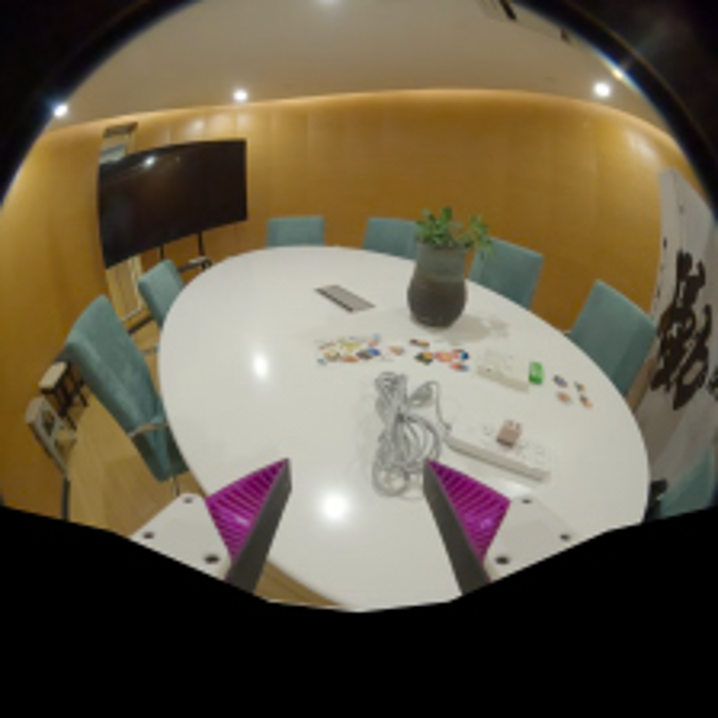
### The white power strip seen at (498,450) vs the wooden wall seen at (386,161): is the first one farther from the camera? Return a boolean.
false

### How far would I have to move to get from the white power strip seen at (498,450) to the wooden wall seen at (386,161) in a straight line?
Around 3.37 metres.

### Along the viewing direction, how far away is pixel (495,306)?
Roughly 1.12 metres from the viewpoint.

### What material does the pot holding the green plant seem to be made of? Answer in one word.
Ceramic

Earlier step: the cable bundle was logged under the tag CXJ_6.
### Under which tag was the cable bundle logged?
CXJ_6

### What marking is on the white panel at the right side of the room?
It has large black brush-style calligraphy on it.

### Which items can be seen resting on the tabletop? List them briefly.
Potted plant, coiled cable, power strip, small colourful pieces, green item, flat grey panel

